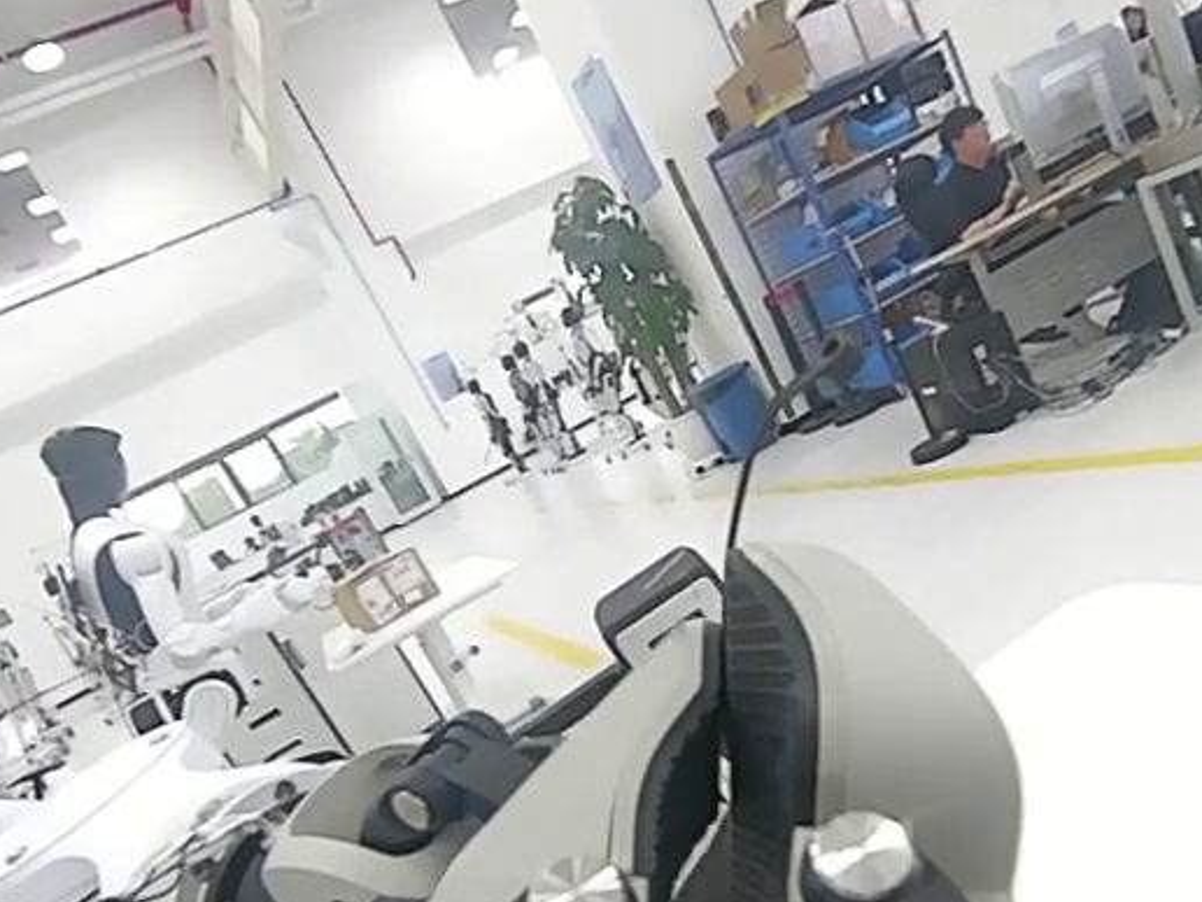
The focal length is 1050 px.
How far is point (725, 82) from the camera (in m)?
4.296
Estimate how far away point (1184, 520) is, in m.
2.563
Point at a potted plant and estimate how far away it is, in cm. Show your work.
Pixel: (606, 252)
Edge pixels: (567, 187), (695, 382)
Size in the image = sqrt((695 - 567)^2 + (382 - 187)^2) = 233 px
Actual size: about 124.1 cm
Distance from the camera = focal length * actual size / size in the image = 1050 * 124.1 / 233 = 559.2 cm
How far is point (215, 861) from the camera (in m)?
0.235
